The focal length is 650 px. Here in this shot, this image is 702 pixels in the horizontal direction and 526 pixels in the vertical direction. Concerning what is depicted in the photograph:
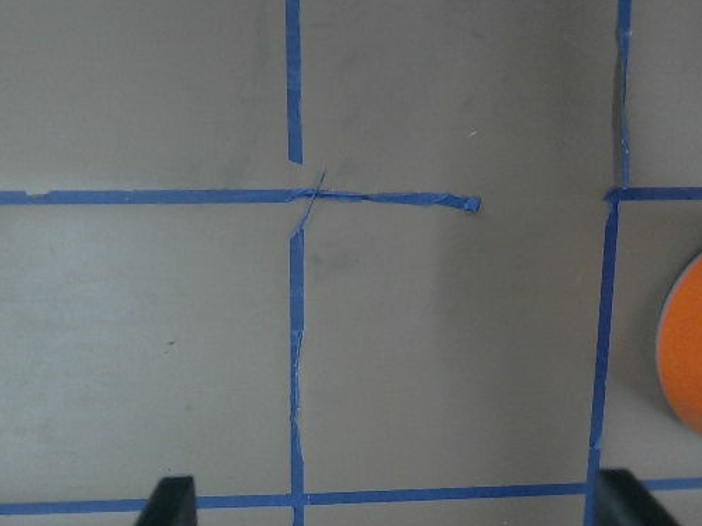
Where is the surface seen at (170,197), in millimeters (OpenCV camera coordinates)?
(-127, -46, 460)

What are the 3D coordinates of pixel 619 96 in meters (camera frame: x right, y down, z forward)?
(0.195, -0.121, 0.474)

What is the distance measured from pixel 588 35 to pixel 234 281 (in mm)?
309

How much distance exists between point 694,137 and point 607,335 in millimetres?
161

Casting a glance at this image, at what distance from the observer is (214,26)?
0.442 m

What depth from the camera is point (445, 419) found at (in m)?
0.508

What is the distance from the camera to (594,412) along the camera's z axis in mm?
518

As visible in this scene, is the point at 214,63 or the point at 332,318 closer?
the point at 214,63

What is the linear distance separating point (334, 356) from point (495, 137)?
0.657 ft

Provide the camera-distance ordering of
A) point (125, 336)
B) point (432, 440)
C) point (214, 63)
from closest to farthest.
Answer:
1. point (214, 63)
2. point (125, 336)
3. point (432, 440)

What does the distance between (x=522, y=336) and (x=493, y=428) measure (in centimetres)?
7.6

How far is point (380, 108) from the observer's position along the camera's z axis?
462 mm

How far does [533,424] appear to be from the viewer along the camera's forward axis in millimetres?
515

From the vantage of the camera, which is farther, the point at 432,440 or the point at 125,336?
the point at 432,440

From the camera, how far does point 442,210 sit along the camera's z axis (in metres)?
0.478

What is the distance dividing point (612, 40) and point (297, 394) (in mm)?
346

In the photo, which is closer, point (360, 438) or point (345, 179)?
point (345, 179)

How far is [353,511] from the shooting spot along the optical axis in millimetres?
515

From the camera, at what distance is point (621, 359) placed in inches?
20.13

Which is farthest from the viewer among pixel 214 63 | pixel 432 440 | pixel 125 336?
pixel 432 440

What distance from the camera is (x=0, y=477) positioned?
487 mm

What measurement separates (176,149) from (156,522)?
1.196 feet

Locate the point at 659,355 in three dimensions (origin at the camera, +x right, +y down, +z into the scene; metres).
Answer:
(0.233, 0.070, 0.498)
